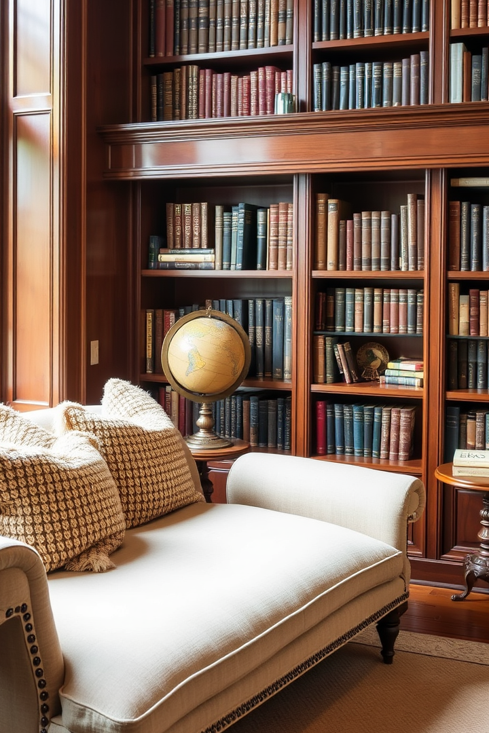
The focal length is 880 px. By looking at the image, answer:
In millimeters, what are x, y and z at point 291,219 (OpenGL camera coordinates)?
(203, 641, -3826)

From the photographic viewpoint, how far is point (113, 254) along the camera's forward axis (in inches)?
154

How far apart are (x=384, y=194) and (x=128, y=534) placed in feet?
6.88

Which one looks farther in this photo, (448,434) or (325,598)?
(448,434)

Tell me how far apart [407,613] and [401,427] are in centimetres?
76

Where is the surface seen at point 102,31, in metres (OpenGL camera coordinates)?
(-0.62, 1.46, -3.76)

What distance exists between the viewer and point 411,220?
364cm

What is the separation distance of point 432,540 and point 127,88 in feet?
7.90

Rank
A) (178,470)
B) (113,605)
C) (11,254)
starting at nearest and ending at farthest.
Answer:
(113,605)
(178,470)
(11,254)

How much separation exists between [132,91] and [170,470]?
2023 millimetres

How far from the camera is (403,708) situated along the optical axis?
2637mm

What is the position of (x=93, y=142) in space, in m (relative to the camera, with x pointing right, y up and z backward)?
(-0.65, 0.96, -3.71)

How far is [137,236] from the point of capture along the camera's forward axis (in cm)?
400

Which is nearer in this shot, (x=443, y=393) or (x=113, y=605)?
(x=113, y=605)

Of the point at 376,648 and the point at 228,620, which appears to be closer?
the point at 228,620

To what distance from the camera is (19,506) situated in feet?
7.20

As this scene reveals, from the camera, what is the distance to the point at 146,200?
403cm

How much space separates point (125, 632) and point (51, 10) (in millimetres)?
2592

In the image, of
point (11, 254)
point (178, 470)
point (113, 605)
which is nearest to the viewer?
point (113, 605)

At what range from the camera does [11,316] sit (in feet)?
11.9

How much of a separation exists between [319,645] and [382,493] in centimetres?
61

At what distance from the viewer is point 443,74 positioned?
356 centimetres

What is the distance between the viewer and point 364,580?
2.59m
